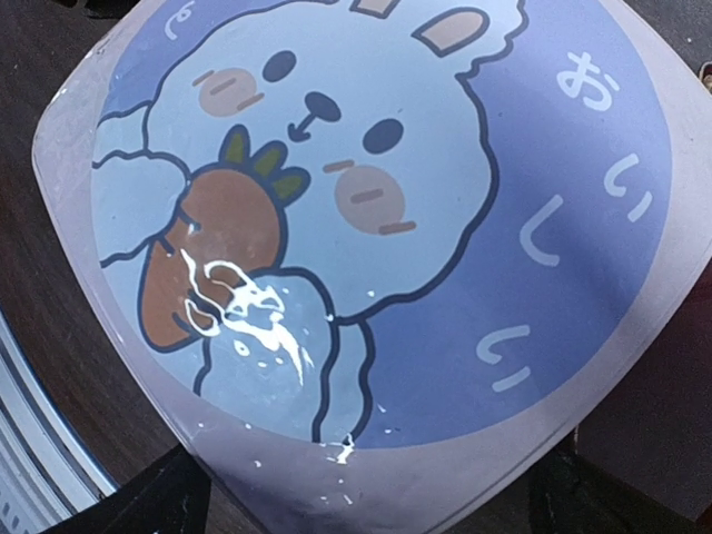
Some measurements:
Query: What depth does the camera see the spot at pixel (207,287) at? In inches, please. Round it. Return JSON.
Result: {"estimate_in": 3}
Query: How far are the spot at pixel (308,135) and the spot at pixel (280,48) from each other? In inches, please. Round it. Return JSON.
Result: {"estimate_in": 1}
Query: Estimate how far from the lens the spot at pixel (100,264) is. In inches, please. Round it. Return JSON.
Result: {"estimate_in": 3}
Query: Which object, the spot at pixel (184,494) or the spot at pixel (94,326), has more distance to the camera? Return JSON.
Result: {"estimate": "spot at pixel (94,326)"}
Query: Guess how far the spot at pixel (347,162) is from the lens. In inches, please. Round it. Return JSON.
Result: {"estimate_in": 3}
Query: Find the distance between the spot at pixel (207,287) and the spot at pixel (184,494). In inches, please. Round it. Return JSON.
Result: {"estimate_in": 2}
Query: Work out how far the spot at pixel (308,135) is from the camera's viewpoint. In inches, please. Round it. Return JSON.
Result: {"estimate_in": 3}
